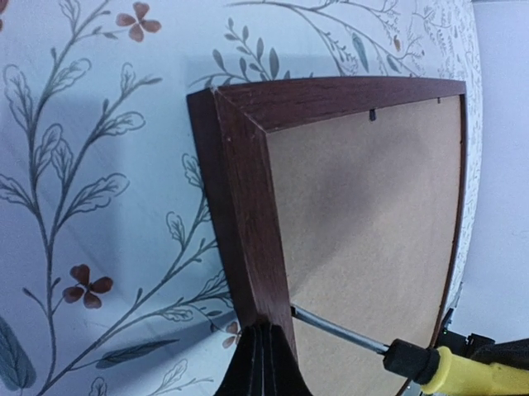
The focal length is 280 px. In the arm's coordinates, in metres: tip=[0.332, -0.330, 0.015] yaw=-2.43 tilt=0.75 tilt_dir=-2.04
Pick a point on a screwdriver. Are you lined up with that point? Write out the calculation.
Screwdriver: pixel (441, 371)
Going straight down, the gripper lands at: (240, 320)
Gap right in the image: about 0.030 m
Gap up in the image: about -0.005 m
Image right, in the arm's axes = (cos(yaw), sin(yaw)) = (cos(-2.43), sin(-2.43)) = (-0.757, -0.653)
Image up, in the arm's axes = (-sin(yaw), cos(yaw)) = (0.653, -0.757)
Move = gap right * image right + gap up * image up = 0.030 * (-0.757, -0.653) + (-0.005) * (0.653, -0.757) = (-0.026, -0.016) m
New position = tip + move = (0.332, -0.330) + (-0.026, -0.016) = (0.306, -0.346) m
Distance to move = sqrt((-0.026)^2 + (-0.016)^2) = 0.031 m
Lined up (within 0.02 m)? 0.031 >= 0.02, so no
